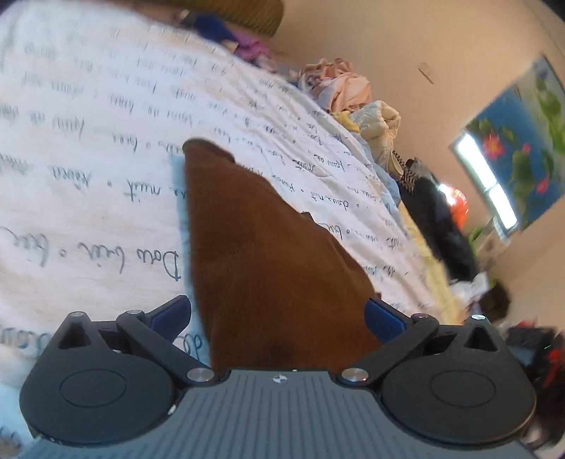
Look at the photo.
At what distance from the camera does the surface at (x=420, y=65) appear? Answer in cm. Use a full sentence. The camera is separated from the surface at (x=420, y=65) by 154.4 cm.
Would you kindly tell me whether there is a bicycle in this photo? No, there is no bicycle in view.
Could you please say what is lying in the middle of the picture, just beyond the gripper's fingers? It is a brown piece of clothing.
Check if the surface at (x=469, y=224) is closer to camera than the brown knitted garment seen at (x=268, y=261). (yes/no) no
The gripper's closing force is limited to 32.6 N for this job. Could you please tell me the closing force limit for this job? 32.6 N
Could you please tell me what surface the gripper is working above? A bed with a patterned cover
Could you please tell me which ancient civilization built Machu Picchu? Machu Picchu was built by the Inca civilization.
